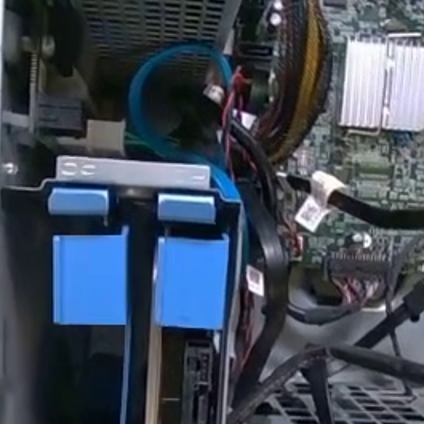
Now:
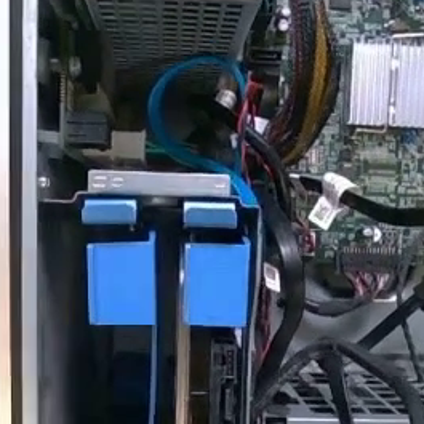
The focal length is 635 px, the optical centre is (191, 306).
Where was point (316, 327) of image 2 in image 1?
[301, 335]
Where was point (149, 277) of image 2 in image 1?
[121, 274]
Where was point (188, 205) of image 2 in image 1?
[163, 197]
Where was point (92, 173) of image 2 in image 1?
[60, 159]
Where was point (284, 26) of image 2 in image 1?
[275, 20]
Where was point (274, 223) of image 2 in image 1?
[257, 221]
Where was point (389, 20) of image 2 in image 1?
[385, 18]
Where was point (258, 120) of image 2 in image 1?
[245, 116]
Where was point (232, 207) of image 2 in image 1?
[211, 200]
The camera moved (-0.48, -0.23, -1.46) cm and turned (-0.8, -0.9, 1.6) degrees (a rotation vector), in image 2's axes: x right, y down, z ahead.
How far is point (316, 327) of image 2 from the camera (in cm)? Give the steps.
Match in image 1: (301, 335)
Lens distortion: small
Corrected for the turn = (301, 335) rotated by (0.8, 0.9, -1.6) degrees = (312, 323)
Disparity in x = 312 - 316 = -4 px, too small to triangulate
Estimated depth ~ 35.1 cm
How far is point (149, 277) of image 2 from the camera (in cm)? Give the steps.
Match in image 1: (121, 274)
Lens distortion: small
Corrected for the turn = (121, 274) rotated by (0.8, 0.9, -1.6) degrees = (130, 267)
Disparity in x = 130 - 149 = -19 px
Pixels from centre = 130 - 191 = -61 px
Depth = (focal length * move right - pixels from centre * move ahead) / disparity = (635 * (-0.48) - (-61) * (-1.46)) / (-19) = (-304.8 - 89.06) / (-19) = -393.86 / (-19) = 20.7 cm
